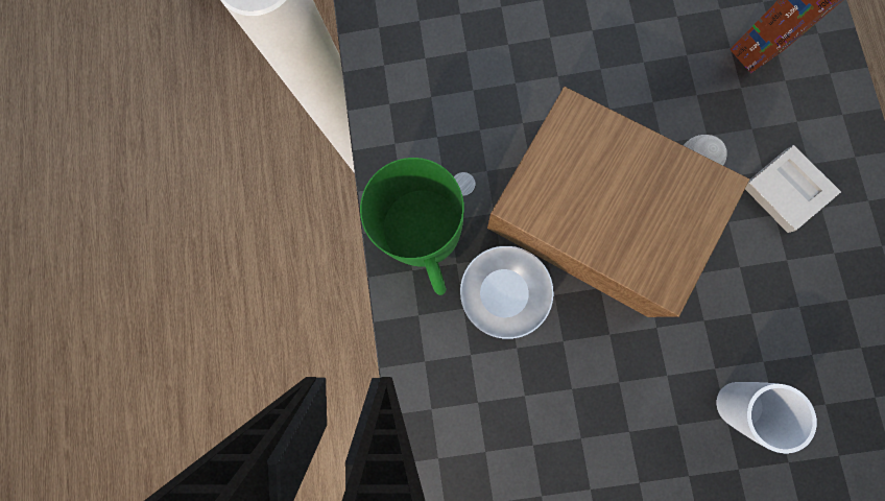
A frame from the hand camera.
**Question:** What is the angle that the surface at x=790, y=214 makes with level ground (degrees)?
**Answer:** 1

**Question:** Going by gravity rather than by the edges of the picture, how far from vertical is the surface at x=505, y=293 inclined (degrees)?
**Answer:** 90

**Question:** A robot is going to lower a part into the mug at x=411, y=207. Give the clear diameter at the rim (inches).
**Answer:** 3.3

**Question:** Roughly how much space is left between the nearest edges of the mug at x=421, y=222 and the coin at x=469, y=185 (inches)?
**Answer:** 0.4

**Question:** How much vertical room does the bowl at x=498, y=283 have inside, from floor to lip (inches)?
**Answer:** 1.0

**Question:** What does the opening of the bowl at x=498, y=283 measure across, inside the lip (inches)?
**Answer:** 3.2

